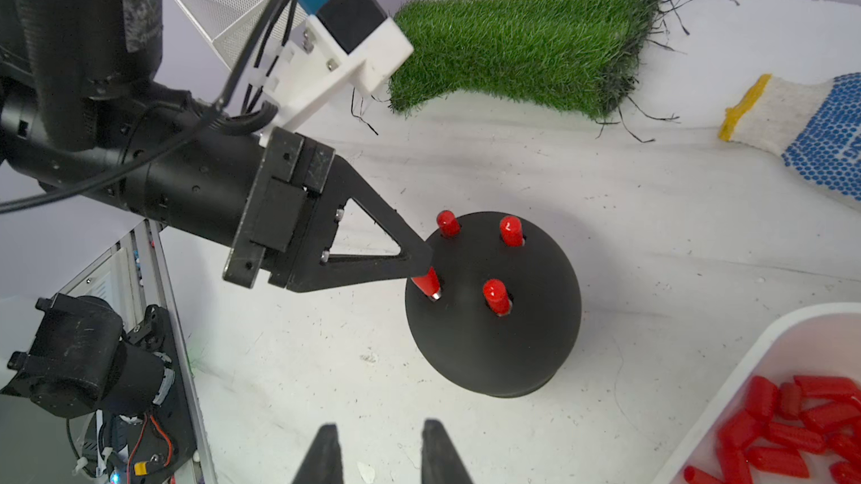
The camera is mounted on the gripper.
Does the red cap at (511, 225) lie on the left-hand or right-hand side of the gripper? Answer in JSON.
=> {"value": "right"}
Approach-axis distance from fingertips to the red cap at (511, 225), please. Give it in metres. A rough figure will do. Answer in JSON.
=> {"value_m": 0.14}
